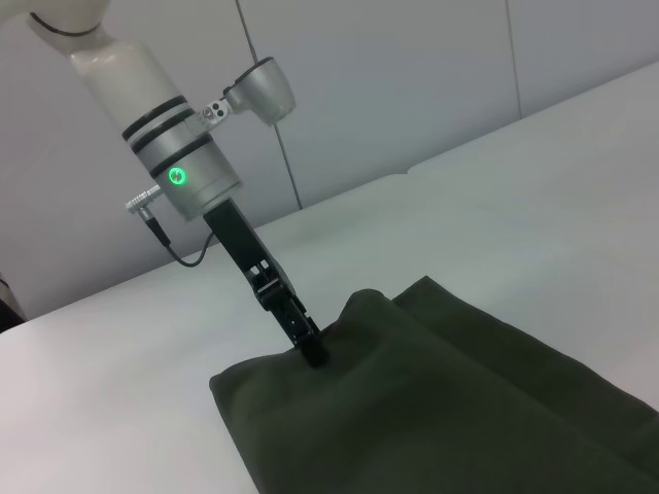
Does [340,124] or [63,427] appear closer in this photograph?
[63,427]

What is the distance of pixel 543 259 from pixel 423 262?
4.69 inches

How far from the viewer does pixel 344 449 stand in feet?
1.428

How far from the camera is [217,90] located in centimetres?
80.6

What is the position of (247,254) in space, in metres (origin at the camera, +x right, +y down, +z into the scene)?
(-0.069, 0.004, 0.492)

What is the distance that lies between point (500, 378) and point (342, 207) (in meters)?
0.434

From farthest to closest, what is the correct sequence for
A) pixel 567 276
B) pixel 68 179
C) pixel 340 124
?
pixel 340 124 → pixel 68 179 → pixel 567 276

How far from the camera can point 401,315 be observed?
1.844 ft

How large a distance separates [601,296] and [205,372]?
1.160 ft

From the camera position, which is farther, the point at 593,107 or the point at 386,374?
the point at 593,107

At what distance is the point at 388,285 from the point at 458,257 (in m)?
0.079

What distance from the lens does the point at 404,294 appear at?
0.593m

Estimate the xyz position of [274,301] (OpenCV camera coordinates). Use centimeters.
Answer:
(-4.9, 4.2, 50.5)

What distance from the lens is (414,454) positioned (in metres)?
0.415

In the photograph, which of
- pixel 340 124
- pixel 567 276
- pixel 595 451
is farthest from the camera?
pixel 340 124

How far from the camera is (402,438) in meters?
0.431

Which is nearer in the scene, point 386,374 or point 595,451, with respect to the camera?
point 595,451

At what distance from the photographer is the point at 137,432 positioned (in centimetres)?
52.3

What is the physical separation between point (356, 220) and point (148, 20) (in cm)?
34.7

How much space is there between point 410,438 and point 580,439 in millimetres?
108

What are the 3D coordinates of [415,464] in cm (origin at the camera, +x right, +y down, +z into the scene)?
(5.2, 14.0, 40.7)

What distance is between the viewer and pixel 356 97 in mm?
877

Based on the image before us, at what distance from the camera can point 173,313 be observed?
70.2cm
